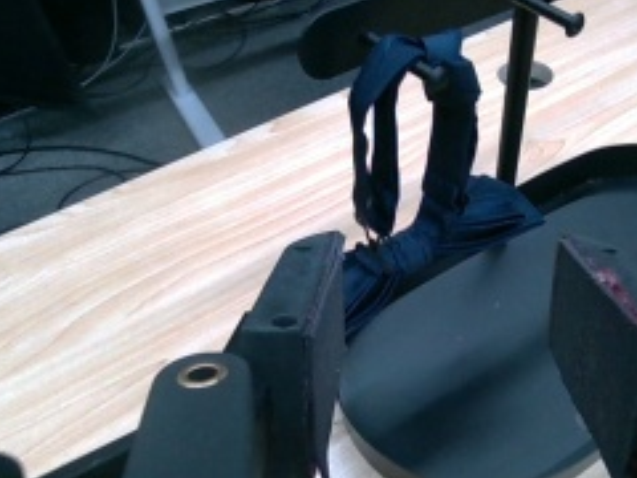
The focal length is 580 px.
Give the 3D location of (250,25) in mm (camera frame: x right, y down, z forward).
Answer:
(-226, -734, 2035)

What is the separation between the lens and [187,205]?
0.445m

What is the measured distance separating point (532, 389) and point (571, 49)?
1.193 ft

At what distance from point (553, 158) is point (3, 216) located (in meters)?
1.435

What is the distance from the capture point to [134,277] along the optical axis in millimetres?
403

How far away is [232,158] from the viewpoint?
0.478 meters

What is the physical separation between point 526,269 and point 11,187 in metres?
1.542

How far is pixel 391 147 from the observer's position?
0.205 meters

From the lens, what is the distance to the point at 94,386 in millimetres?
348

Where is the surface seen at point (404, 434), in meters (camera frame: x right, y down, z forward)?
(0.045, 0.101, 0.294)

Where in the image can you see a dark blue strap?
(415, 179)

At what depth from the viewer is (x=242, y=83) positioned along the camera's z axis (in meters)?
1.787

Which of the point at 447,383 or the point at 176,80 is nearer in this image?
the point at 447,383

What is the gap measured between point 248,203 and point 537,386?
24.4cm

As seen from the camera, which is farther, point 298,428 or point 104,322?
point 104,322

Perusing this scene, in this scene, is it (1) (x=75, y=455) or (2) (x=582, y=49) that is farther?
(2) (x=582, y=49)

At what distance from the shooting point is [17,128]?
5.819 ft

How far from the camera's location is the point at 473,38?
55.3cm
